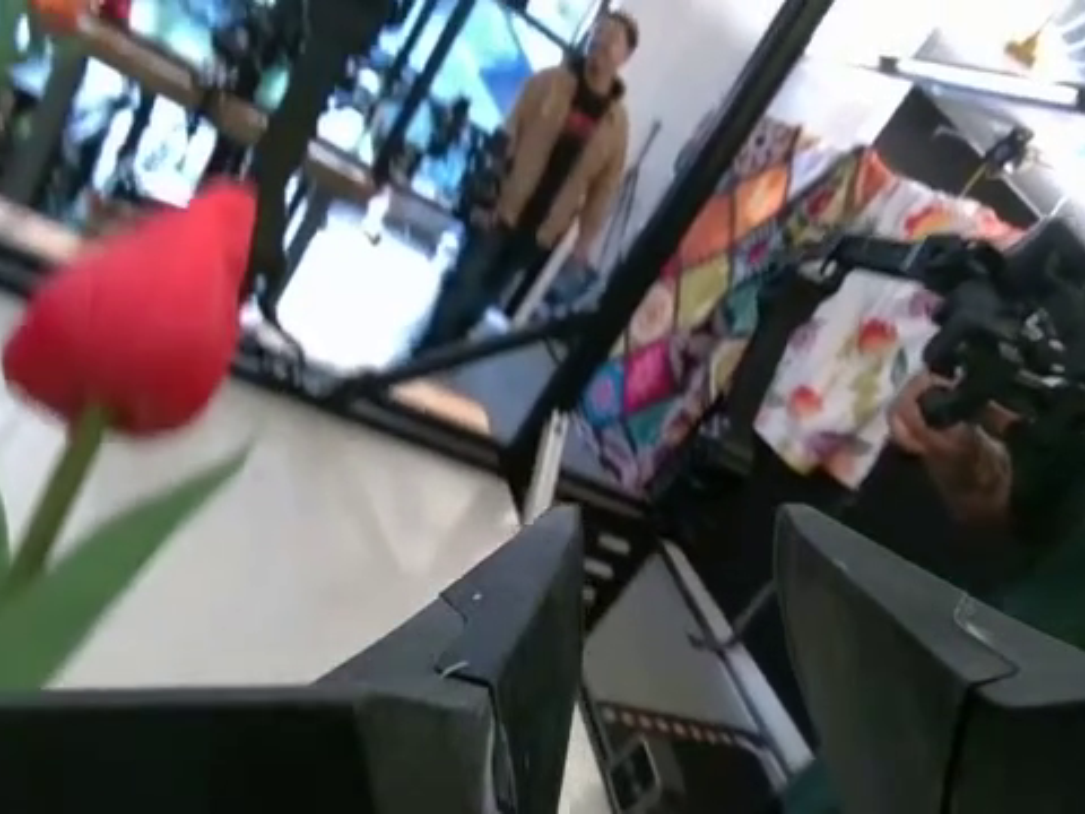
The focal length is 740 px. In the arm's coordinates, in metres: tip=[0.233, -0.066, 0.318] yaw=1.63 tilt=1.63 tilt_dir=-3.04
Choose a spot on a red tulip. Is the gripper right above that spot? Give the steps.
Red tulip: at (132, 340)
Spot straight below the gripper: below the picture
Error right in the picture ≈ -0.086 m
Error up in the picture ≈ 0.009 m
Picture right, in the arm's axes = (cos(yaw), sin(yaw)) = (cos(1.63), sin(1.63)) = (-0.059, 0.998)
Picture up, in the arm's axes = (-sin(yaw), cos(yaw)) = (-0.998, -0.059)
Move = error right × picture right + error up × picture up = -0.086 × (-0.059, 0.998) + 0.009 × (-0.998, -0.059) = (-0.004, -0.086) m
Goal = tip + move = (0.233, -0.066) + (-0.004, -0.086) = (0.229, -0.152) m
Distance to move = √((-0.004)² + (-0.086)²) = 0.086 m
Lined up (within 0.02 m)? 0.086 ≥ 0.02, so no
